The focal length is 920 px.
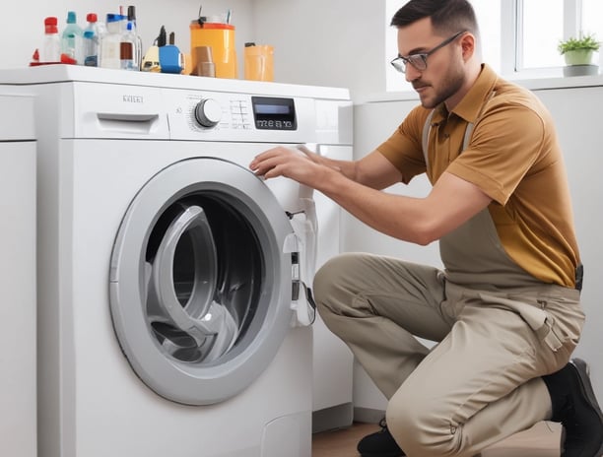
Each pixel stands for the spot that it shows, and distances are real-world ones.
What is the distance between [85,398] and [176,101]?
2.02 feet

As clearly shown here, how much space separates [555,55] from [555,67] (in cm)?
5

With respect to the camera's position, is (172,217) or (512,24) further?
(512,24)

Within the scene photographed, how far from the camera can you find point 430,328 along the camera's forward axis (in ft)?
7.22

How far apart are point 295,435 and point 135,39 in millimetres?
986

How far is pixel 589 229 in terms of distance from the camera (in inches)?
90.6

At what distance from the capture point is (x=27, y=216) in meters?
1.70

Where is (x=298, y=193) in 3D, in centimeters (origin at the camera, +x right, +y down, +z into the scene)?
(-1, -8, 211)

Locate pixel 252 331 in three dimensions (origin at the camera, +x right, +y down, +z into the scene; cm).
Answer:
(-11, 23, 203)

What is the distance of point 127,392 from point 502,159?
876mm

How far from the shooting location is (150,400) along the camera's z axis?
184 cm

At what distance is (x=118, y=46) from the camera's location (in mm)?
2064

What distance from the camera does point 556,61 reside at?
291 cm

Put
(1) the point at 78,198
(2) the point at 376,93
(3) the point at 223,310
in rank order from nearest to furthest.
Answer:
(1) the point at 78,198, (3) the point at 223,310, (2) the point at 376,93

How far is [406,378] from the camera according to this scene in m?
2.07

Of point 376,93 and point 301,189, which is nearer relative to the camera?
point 301,189

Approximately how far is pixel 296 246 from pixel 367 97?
724 mm

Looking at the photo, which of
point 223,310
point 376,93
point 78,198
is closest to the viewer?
point 78,198

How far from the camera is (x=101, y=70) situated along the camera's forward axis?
1759 millimetres

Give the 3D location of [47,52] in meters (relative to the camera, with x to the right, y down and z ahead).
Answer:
(-0.59, -0.41, 2.16)

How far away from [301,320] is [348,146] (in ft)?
1.75

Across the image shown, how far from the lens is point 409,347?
214 centimetres

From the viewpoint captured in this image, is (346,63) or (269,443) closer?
(269,443)
